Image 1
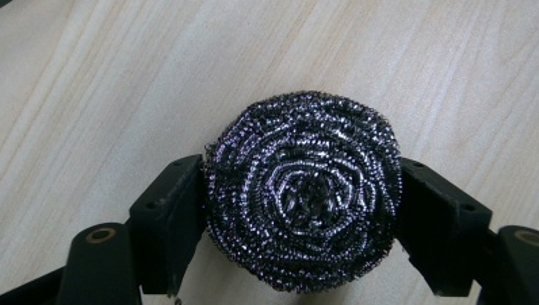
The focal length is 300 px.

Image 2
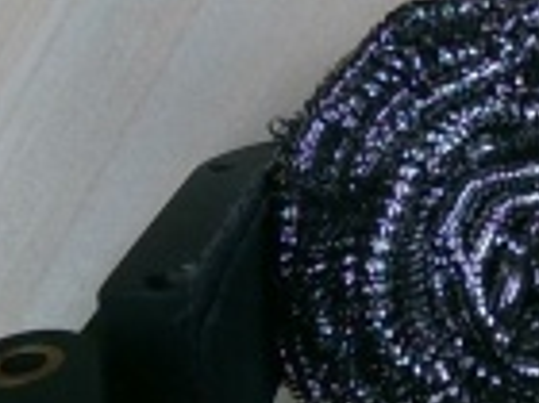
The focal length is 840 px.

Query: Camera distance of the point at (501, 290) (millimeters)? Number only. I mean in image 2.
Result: 79
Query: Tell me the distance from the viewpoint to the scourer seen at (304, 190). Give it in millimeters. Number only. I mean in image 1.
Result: 79
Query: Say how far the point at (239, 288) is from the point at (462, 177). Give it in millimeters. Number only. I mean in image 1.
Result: 99
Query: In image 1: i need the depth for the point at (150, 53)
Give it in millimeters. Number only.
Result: 115
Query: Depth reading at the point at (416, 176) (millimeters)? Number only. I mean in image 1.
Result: 84
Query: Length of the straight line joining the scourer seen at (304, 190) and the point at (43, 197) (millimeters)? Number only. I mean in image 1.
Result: 100
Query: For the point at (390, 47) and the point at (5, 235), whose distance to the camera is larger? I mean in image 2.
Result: point at (5, 235)
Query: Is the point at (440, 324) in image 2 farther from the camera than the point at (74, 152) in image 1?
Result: No
